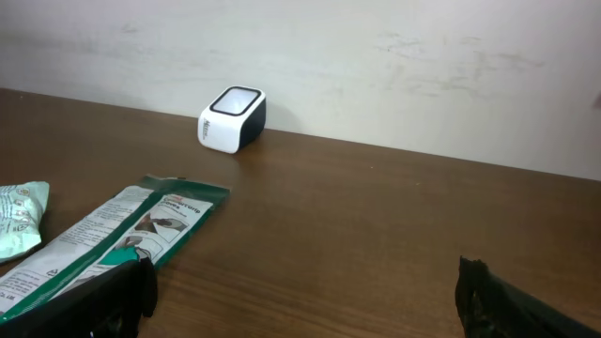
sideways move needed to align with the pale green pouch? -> left by 0.288 m
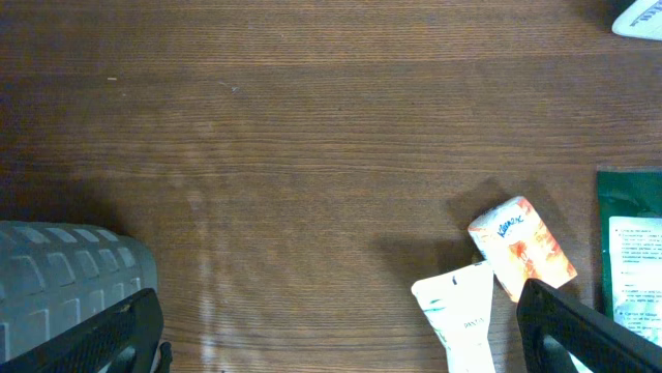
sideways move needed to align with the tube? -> right by 0.097 m
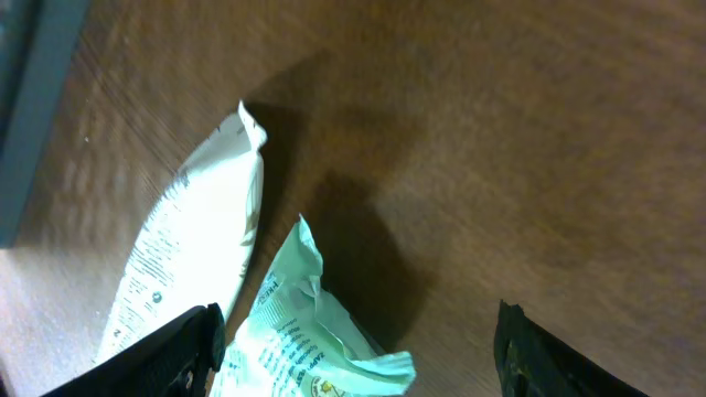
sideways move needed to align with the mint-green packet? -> left by 0.016 m
